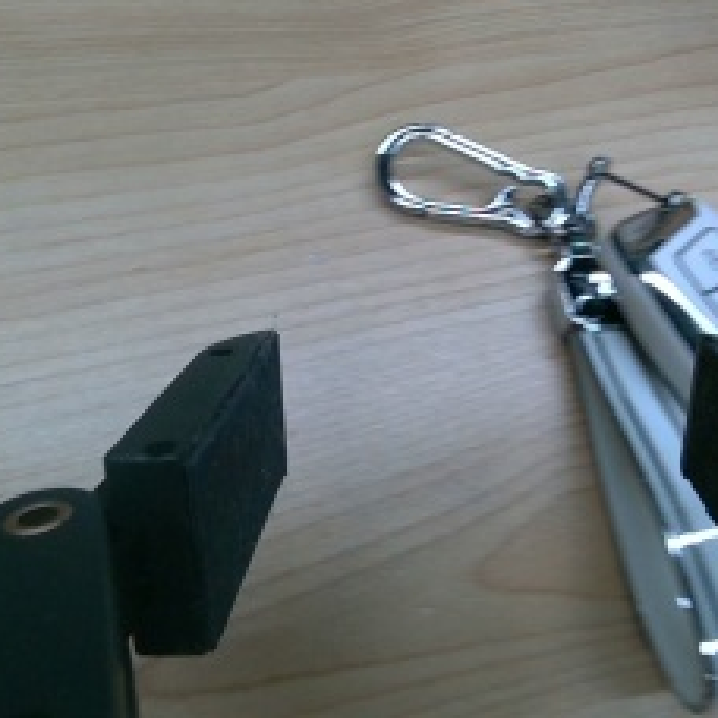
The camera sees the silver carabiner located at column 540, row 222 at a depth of 16.1 cm.
